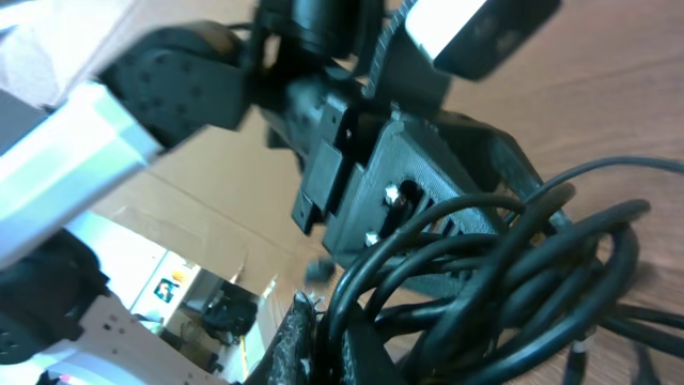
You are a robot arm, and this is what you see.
Estimate depth: point (234, 326). Answer in cm. Answer: Measured from the camera, point (234, 326) is 338.2 centimetres away.
For this photo, is point (219, 298) or point (282, 190) closer to the camera? Answer: Between point (219, 298) and point (282, 190), the one more in the foreground is point (282, 190).
Can you tell how far point (572, 329) is from the camera (cm)? Answer: The depth of point (572, 329) is 8.3 centimetres.
